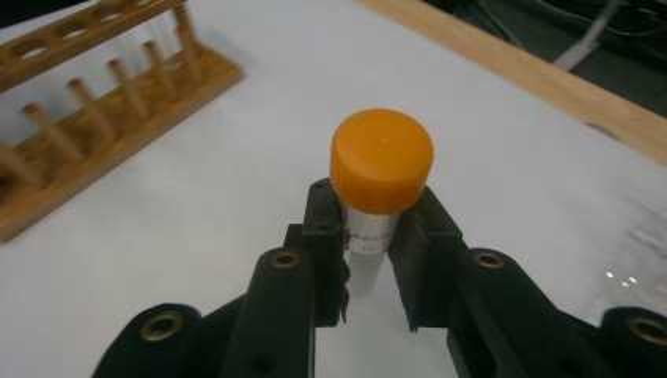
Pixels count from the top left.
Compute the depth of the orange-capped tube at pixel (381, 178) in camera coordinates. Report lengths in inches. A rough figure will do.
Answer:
3
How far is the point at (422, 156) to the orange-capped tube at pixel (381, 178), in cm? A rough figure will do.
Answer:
1
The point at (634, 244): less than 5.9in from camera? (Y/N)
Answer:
N
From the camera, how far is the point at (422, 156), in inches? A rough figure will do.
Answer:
3
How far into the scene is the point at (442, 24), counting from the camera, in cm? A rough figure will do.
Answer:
45
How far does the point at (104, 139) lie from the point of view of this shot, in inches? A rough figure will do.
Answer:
11
